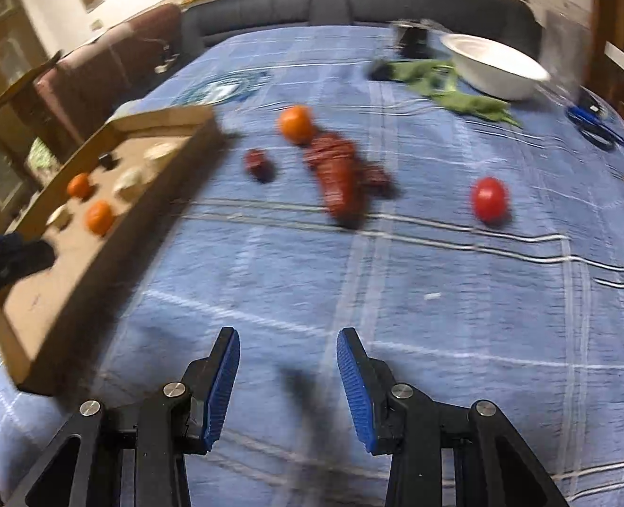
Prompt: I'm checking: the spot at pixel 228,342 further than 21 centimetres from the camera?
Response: no

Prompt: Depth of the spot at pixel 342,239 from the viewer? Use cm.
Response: ~18.4 centimetres

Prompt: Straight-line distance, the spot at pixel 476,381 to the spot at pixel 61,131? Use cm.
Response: ~123.7 centimetres

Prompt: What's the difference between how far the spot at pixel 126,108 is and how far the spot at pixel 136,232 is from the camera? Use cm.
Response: ~66.6 centimetres

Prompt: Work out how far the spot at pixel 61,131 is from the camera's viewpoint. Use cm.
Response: ~68.5 centimetres

